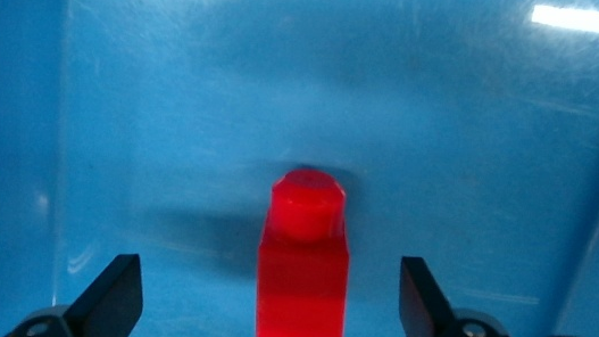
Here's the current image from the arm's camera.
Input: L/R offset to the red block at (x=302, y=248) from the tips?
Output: right 1.2cm
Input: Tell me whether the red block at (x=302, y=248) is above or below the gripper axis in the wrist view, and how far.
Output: up 1.7cm
